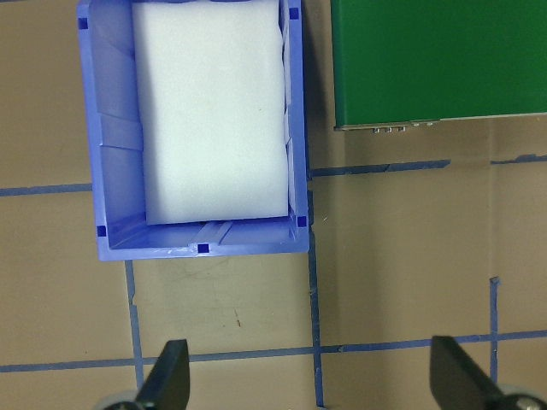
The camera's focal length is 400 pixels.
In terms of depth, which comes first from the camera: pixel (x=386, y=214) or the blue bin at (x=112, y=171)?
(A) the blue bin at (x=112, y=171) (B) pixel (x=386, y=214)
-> A
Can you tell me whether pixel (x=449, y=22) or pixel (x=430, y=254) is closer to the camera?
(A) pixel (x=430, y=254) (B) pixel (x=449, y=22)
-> B
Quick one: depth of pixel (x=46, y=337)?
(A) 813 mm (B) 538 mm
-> B
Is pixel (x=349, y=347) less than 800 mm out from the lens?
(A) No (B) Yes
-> B
